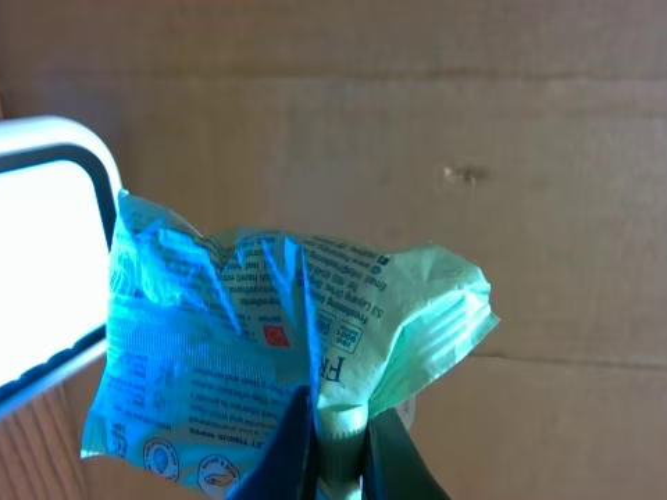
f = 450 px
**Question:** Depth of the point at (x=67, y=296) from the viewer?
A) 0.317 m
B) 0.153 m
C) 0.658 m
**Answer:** B)

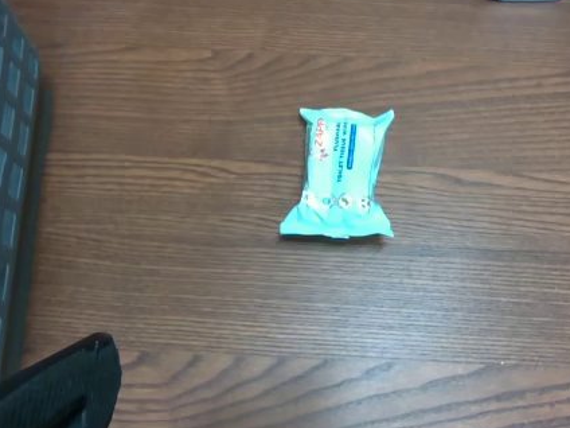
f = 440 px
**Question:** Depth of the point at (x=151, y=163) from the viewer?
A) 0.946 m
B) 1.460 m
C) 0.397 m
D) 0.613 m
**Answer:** C)

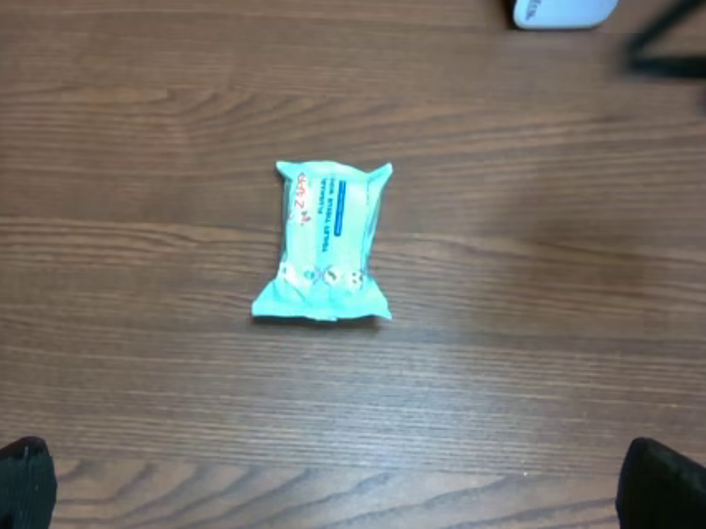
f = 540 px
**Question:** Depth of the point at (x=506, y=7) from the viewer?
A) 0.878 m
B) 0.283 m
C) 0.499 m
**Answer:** C)

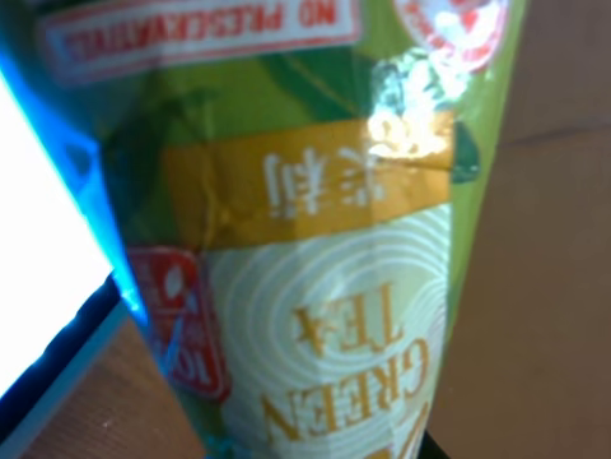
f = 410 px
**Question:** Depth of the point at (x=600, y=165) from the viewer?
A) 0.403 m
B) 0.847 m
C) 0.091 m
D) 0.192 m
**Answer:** D)

